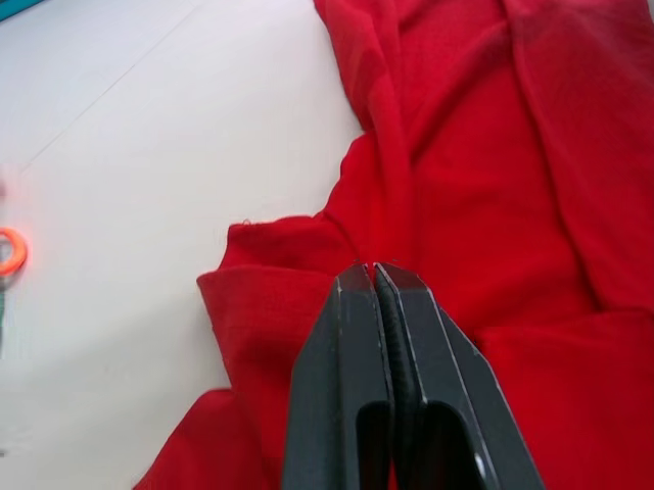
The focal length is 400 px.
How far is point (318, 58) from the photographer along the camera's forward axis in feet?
0.804

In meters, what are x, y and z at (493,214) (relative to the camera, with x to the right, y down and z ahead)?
(0.059, -0.010, 0.141)

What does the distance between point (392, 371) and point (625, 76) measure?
0.577 ft

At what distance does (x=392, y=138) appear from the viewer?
0.541 feet

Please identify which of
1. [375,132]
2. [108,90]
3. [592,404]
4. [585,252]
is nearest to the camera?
[592,404]

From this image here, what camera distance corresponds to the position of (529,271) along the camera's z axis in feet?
0.395

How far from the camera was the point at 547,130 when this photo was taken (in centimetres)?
15.7

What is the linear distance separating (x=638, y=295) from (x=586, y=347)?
0.079 feet

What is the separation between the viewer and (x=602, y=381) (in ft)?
0.312

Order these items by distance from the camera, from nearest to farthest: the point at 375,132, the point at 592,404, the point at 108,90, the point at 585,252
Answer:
the point at 592,404 → the point at 585,252 → the point at 375,132 → the point at 108,90

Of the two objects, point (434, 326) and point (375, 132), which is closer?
point (434, 326)

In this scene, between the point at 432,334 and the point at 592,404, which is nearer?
the point at 432,334

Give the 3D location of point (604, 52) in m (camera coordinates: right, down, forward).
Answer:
(0.123, -0.084, 0.175)

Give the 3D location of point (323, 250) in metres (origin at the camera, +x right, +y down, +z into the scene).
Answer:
(-0.001, 0.002, 0.128)

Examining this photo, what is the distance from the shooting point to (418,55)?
20.8cm

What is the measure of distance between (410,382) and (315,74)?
215mm

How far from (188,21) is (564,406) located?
350 millimetres

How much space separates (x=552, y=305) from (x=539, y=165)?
0.065 m

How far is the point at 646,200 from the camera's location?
13.1 centimetres

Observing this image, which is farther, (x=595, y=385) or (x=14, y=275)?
(x=14, y=275)

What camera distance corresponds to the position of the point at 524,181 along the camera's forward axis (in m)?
0.149

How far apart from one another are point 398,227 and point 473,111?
7.9 centimetres

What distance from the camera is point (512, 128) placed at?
168mm
